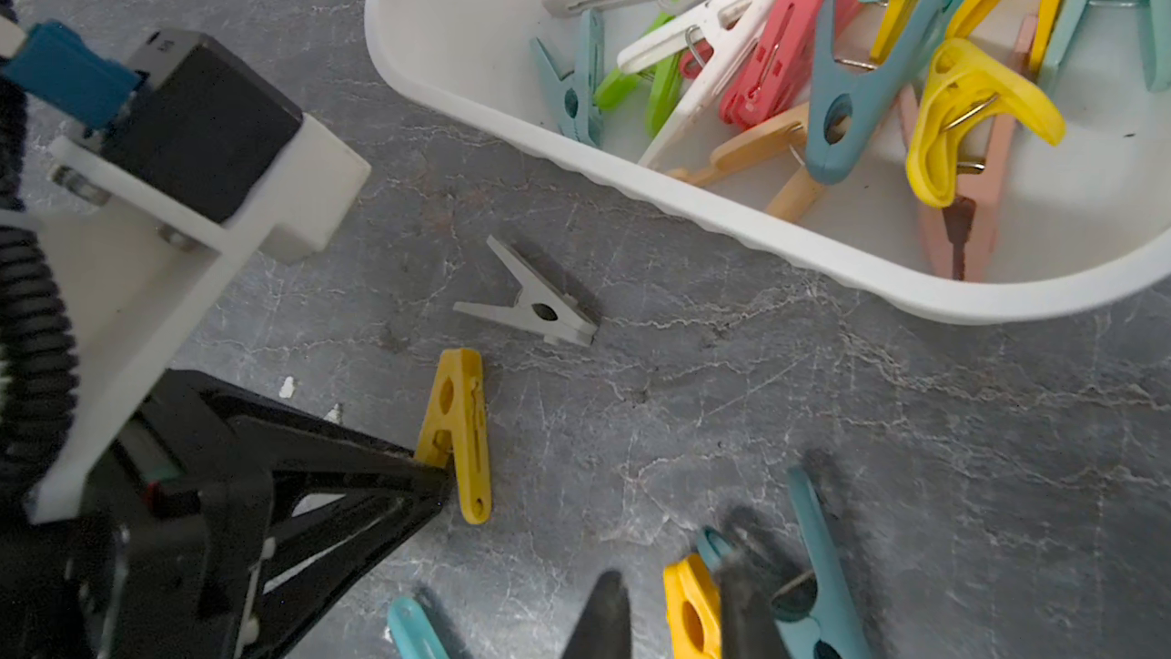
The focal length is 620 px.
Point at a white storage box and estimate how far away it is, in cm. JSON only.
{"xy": [1004, 298], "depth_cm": 11.2}
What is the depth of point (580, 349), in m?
0.216
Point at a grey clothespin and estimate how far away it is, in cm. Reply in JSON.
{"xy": [531, 307], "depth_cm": 21.4}
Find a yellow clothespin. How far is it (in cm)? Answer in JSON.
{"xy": [459, 430], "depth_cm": 21.0}
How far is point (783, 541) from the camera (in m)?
0.174
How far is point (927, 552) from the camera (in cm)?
16.1
